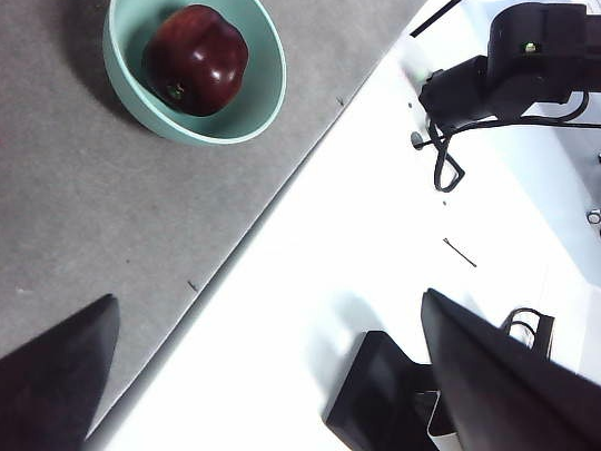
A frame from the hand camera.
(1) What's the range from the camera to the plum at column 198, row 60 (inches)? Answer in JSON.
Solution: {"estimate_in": 12.0}
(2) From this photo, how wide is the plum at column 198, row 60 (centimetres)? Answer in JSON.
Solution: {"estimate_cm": 6.1}
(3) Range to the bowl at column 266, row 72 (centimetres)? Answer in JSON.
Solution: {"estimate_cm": 34.8}
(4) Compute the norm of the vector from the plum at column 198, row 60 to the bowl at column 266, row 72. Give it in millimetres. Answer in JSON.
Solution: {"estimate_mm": 59}
